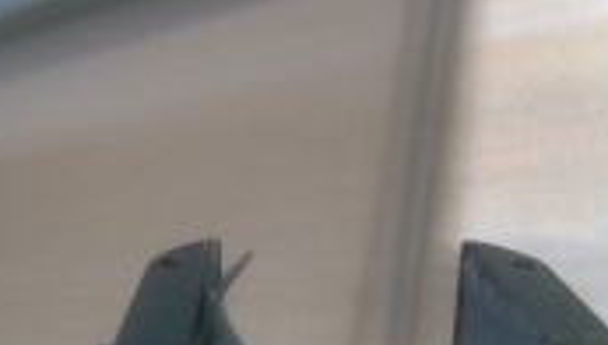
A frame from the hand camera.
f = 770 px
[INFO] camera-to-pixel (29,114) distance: 0.241 m.
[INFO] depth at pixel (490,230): 0.141 m.
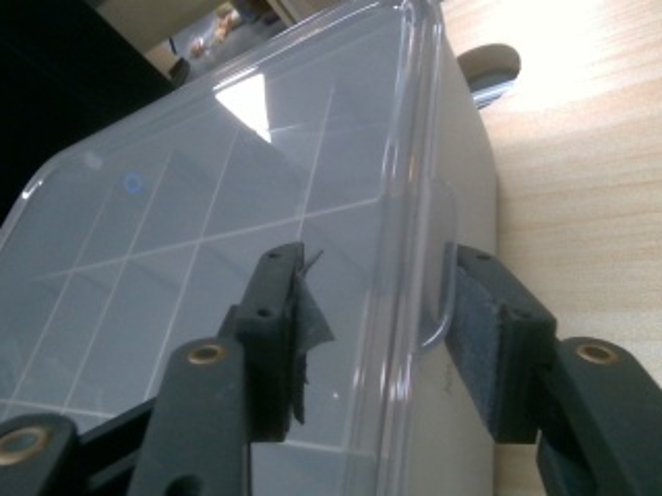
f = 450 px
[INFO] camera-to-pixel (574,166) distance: 0.184 m.
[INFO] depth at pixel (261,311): 0.076 m.
